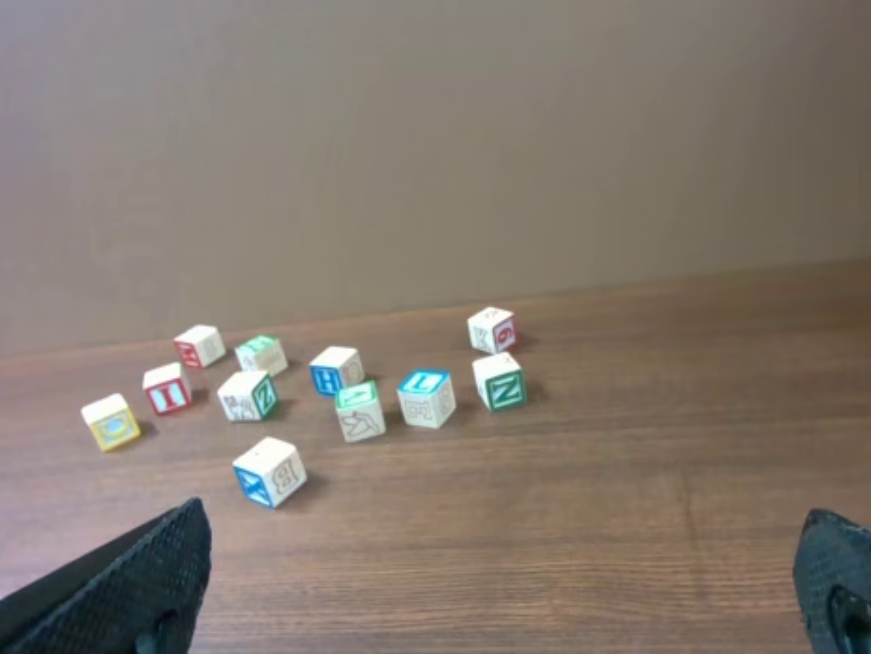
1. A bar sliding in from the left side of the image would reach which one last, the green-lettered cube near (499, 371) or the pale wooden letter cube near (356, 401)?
The green-lettered cube.
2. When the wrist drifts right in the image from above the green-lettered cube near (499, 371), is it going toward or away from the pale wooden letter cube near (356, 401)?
Away from.
